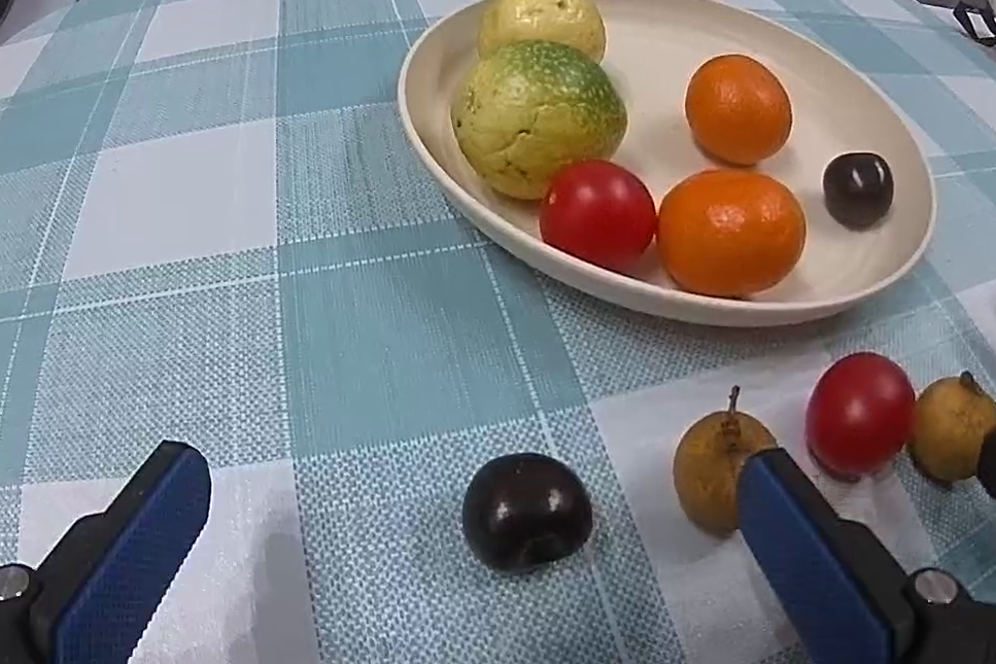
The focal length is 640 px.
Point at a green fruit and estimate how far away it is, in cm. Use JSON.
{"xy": [531, 109], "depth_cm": 16.6}
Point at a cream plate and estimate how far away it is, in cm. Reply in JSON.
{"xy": [663, 34], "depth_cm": 27.3}
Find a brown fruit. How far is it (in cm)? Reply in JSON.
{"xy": [709, 457], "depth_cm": 12.1}
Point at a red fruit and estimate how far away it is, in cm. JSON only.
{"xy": [858, 420], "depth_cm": 12.4}
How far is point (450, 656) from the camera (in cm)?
11.1
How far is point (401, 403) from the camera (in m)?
0.153
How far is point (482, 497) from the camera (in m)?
0.117
